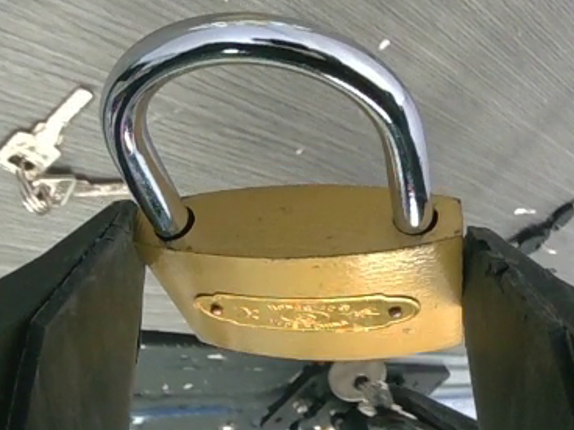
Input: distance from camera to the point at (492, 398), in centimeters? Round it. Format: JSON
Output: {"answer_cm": 12}
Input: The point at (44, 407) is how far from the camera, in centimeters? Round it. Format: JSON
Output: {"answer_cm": 9}
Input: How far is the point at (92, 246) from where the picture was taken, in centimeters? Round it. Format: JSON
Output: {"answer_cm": 12}
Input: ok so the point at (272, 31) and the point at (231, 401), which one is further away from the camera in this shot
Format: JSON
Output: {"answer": "point at (231, 401)"}
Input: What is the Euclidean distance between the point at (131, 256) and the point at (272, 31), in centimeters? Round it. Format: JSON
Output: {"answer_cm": 5}
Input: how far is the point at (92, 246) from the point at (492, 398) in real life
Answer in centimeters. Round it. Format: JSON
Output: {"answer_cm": 7}
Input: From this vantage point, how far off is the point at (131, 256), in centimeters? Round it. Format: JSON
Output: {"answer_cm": 12}
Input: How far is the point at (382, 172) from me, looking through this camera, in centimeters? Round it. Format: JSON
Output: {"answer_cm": 35}
